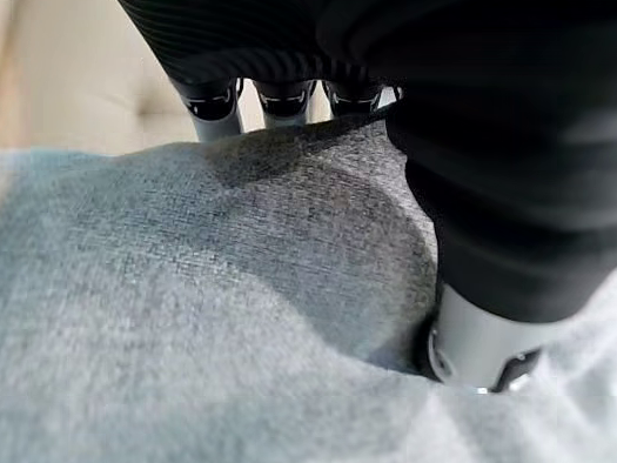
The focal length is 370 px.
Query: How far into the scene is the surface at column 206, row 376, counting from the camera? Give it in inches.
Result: I'd estimate 3.6 in.
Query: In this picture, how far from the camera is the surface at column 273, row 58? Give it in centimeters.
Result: About 9.1 cm from the camera.
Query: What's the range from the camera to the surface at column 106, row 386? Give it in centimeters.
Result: It's 8.9 cm away.
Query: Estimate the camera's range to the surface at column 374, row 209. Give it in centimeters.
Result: Looks like 10.5 cm.
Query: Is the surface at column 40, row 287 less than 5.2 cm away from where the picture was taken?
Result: no
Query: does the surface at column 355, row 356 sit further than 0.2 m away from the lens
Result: no
